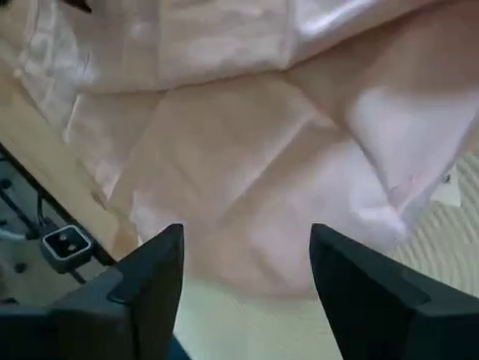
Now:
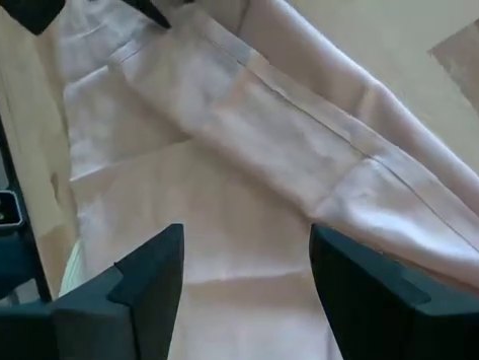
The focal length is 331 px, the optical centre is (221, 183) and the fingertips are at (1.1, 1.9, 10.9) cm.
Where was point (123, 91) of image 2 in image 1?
[99, 102]
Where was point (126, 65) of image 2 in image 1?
[86, 81]
